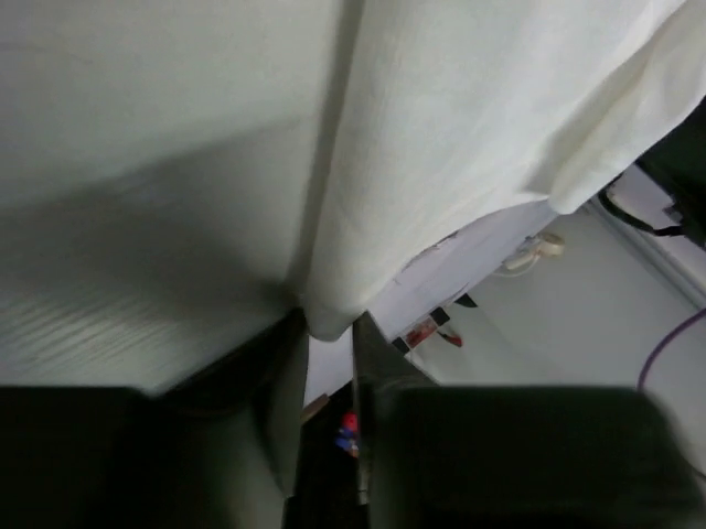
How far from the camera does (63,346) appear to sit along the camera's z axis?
6.6cm

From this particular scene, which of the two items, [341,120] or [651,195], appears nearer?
[341,120]

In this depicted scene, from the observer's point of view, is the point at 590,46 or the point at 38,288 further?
the point at 590,46

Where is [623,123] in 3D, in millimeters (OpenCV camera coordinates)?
(91, -47, 140)

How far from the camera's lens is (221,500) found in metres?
0.06

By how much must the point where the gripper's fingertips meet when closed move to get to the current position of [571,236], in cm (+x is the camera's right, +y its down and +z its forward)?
(45.2, -8.0, 69.6)

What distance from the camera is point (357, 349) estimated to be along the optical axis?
10.5cm

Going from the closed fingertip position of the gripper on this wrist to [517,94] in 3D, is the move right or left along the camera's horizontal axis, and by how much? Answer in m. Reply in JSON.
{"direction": "right", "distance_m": 0.047}

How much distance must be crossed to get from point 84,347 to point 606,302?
93.3cm

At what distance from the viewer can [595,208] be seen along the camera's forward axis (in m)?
0.77

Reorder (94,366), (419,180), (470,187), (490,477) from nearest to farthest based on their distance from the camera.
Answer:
(490,477) → (94,366) → (419,180) → (470,187)

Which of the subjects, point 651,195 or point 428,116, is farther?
point 651,195

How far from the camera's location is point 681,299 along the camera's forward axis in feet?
2.33

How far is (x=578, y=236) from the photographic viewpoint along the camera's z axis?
2.733 ft

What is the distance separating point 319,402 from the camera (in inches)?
25.67

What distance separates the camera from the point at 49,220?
4.9cm

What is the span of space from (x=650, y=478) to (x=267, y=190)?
6.2 cm

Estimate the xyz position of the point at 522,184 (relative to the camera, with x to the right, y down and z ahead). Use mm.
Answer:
(68, -32, 165)

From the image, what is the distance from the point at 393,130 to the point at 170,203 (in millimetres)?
42

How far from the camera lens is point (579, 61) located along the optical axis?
0.366 ft

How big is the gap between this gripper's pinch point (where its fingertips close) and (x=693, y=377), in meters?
0.83

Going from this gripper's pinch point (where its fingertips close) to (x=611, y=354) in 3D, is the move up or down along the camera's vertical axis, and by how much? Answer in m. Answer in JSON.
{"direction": "down", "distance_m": 0.153}

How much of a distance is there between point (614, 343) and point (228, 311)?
3.051ft

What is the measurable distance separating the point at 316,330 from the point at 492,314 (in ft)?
3.40

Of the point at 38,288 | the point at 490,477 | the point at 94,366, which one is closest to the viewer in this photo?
the point at 490,477

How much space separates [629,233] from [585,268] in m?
0.12

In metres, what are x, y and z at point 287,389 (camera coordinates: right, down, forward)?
(-0.013, 0.028, 0.099)
